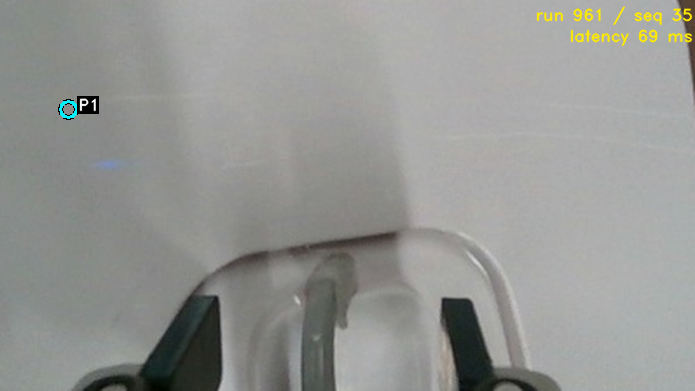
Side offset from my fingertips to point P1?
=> 6.1 centimeters left
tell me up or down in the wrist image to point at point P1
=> Up
